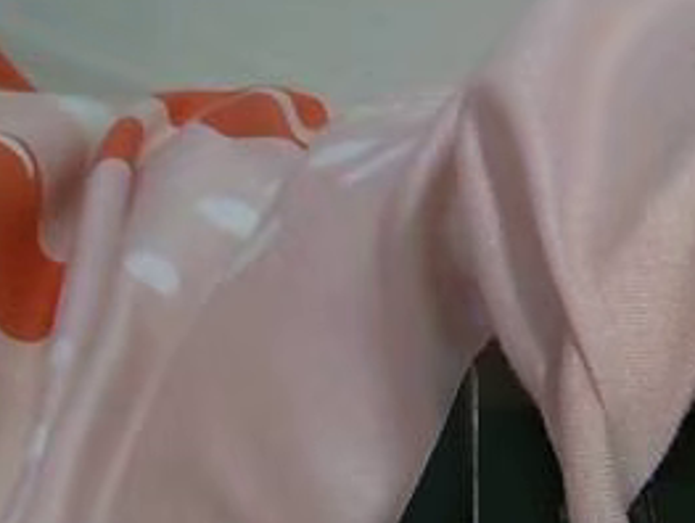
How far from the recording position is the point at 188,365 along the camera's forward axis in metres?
0.15

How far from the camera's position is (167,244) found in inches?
6.96

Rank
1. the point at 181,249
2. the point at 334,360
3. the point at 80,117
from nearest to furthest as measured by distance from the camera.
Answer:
the point at 334,360, the point at 181,249, the point at 80,117

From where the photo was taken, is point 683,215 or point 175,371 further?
point 175,371

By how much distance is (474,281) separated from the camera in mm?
109

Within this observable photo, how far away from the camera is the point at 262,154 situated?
0.644ft

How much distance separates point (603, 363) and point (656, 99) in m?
0.03

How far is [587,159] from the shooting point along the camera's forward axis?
0.09m

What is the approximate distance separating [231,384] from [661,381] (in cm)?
6.9

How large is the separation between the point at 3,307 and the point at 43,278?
0.47 inches

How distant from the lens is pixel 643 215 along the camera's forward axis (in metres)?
0.08

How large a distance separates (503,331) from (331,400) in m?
0.04

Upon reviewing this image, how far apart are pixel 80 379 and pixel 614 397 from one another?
0.317 feet

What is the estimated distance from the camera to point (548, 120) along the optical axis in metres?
0.10

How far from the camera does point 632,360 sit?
0.08m

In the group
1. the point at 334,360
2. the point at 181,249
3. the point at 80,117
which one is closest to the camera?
the point at 334,360

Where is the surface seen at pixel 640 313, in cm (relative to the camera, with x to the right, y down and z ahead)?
(2.2, 0.4, 7.9)

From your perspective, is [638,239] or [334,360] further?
[334,360]

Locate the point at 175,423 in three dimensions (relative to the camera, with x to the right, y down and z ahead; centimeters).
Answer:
(-2.1, 2.0, 14.0)

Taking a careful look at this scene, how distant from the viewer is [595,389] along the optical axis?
7.7cm

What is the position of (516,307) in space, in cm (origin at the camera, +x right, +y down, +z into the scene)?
(1.4, 0.4, 8.7)

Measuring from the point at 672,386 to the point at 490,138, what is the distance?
0.04m
